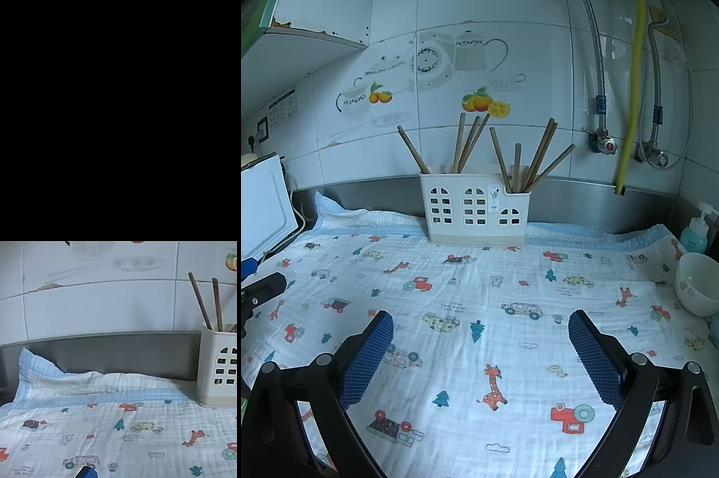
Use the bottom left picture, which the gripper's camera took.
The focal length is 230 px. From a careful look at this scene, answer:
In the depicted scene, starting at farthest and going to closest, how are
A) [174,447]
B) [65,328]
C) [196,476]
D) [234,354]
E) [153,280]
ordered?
[65,328] → [153,280] → [234,354] → [174,447] → [196,476]

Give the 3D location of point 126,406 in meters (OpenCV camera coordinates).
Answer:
(0.015, 0.084, 0.415)

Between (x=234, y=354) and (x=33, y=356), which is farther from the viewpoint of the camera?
(x=33, y=356)

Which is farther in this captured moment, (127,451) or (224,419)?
(224,419)

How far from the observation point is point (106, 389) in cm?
45.6

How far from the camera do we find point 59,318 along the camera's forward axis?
1.596ft

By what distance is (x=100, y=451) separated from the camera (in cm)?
30.7

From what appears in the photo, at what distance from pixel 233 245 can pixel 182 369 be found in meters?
0.292

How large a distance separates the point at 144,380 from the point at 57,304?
0.246 meters

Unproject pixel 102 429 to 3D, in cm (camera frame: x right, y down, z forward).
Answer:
(-2.9, 10.9, 35.5)

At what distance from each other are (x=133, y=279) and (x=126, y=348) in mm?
139

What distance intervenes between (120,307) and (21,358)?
23.2cm

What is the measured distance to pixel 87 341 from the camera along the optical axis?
48.0 centimetres

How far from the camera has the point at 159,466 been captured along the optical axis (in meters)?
0.266

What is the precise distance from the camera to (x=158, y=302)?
45.4 cm

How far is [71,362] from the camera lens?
1.623ft

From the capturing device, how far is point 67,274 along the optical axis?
0.453 m

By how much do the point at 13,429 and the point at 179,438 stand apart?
0.291 m

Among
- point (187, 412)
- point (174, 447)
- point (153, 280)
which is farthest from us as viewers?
point (153, 280)

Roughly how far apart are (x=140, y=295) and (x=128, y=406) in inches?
8.66

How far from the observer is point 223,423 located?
33.3cm

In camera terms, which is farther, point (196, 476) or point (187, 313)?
point (187, 313)

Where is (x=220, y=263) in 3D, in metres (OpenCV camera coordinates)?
(0.188, -0.205, 0.409)
